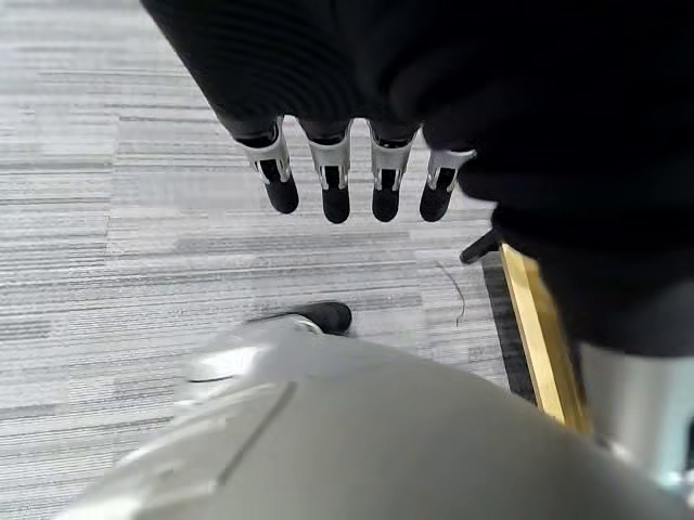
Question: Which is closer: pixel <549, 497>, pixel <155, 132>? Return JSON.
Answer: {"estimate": "pixel <549, 497>"}

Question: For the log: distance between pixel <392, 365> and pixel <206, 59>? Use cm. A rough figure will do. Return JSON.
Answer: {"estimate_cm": 13}

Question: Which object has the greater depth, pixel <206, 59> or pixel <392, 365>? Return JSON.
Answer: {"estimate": "pixel <392, 365>"}

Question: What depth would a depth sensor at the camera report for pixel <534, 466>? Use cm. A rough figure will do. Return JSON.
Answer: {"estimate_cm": 9}

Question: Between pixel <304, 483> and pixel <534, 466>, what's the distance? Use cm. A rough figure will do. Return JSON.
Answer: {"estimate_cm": 7}

